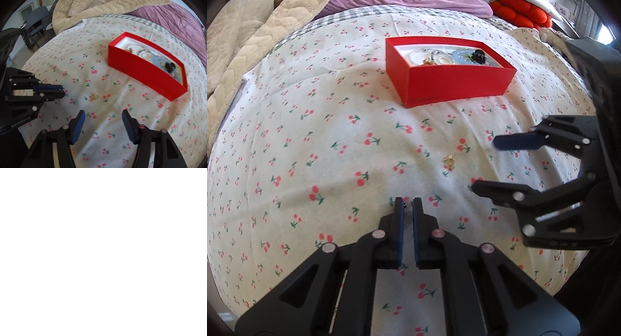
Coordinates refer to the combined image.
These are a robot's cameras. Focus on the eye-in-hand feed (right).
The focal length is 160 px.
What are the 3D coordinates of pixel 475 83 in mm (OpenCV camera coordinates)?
(81, -107, 177)

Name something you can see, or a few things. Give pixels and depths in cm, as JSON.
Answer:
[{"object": "red box", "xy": [456, 76], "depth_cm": 15.7}]

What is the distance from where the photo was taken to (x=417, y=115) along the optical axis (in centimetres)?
17.4

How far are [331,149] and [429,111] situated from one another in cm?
11.6

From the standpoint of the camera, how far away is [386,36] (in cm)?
25.4

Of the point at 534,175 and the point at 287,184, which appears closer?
the point at 287,184

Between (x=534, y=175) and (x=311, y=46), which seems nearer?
(x=534, y=175)

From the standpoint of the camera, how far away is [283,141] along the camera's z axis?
5.67 inches

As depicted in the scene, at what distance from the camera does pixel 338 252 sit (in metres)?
0.065

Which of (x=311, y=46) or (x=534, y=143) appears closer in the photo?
(x=534, y=143)

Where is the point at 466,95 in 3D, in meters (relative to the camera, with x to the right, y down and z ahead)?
(0.070, -0.096, 0.192)

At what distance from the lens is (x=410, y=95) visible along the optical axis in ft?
0.535

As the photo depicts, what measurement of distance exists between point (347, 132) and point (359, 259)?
0.413ft

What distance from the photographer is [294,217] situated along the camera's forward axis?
11.3cm

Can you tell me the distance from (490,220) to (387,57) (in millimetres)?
233

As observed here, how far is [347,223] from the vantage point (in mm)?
121

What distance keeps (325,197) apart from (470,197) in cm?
13.1

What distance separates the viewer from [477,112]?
18.5 centimetres
